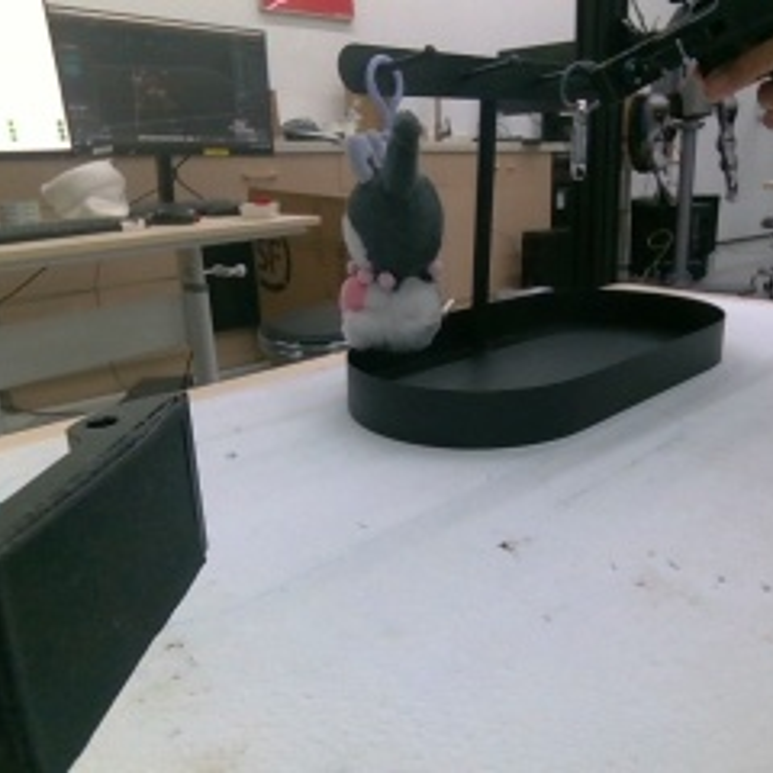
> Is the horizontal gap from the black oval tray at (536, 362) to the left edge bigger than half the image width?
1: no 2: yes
2: yes
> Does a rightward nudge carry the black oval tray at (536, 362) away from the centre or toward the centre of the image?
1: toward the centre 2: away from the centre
2: away from the centre
